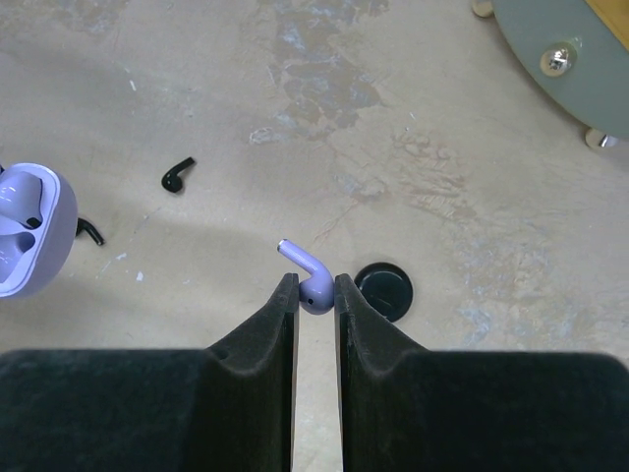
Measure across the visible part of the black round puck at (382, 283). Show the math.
True size ~ 4.8 cm
Endpoints: (365, 266), (408, 309)
Size in the image = sqrt((408 - 365)**2 + (309 - 266)**2) = 61 px
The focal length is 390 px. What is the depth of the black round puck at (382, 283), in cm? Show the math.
Depth = focal length * true size / size in the image = 390 * 4.8 / 61 = 30.7 cm
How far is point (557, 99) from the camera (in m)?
0.31
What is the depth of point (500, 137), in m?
0.33
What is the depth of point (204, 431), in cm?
3.8
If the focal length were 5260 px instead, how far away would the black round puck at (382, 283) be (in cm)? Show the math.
Depth = focal length * true size / size in the image = 5260 * 4.8 / 61 = 413.9 cm
